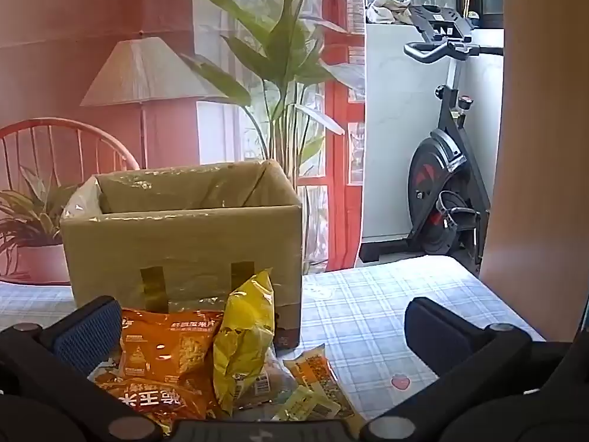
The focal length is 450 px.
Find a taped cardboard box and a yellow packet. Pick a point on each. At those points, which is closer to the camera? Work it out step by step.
Taped cardboard box: at (157, 240), depth ≈ 52.3 cm
Yellow packet: at (246, 334), depth ≈ 44.3 cm
Depths: 44.3 < 52.3
Answer: yellow packet
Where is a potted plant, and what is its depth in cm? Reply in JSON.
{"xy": [28, 229], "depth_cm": 80.4}
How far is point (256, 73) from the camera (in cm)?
88.6
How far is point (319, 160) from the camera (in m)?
0.986
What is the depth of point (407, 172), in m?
1.997
